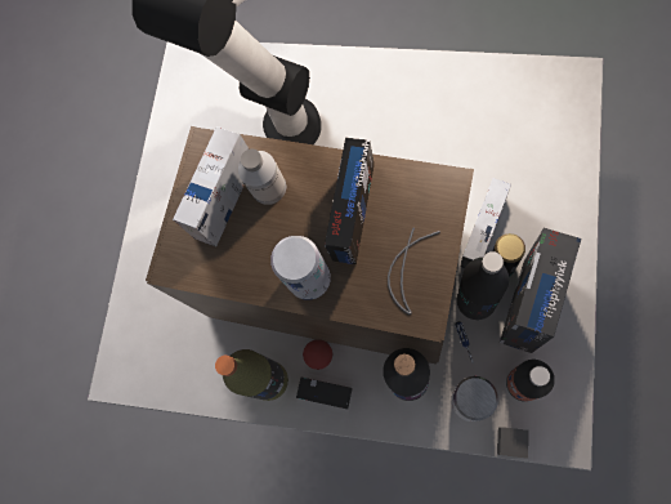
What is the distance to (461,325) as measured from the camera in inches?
48.90

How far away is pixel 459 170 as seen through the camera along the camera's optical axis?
1.006m

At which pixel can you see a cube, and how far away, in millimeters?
[513,442], 1145 millimeters

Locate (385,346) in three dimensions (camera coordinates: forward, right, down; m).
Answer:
(1.135, 0.087, 0.163)

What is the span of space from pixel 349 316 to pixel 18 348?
1.832 meters

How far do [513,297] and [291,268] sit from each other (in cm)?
55.2

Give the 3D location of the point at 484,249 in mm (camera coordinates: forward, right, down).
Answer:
(1205, 275, -5)

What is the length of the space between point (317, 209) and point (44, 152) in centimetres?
193.2

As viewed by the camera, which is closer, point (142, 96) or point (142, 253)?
point (142, 253)

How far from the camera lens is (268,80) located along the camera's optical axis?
111.8 centimetres

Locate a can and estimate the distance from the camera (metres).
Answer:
(300, 267), 0.869 metres

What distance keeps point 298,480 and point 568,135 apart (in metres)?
1.387

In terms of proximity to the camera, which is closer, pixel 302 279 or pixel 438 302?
pixel 302 279

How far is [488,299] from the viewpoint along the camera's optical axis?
1.073 meters

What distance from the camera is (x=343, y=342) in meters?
1.224

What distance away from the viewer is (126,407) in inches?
88.76

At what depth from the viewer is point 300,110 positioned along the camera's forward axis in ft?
4.289

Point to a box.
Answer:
(350,201)

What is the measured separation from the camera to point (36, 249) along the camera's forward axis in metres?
2.458
